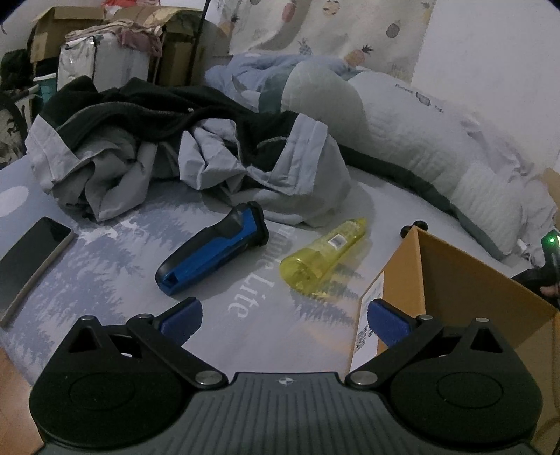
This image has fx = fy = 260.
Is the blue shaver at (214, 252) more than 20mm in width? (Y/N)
Y
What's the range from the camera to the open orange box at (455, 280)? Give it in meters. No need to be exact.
The depth is 0.23m.
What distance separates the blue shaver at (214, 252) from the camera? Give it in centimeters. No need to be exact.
25cm or so.
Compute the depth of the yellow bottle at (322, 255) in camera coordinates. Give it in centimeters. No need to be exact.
28cm.
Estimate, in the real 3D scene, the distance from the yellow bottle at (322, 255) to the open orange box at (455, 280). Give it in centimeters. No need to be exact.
~15cm
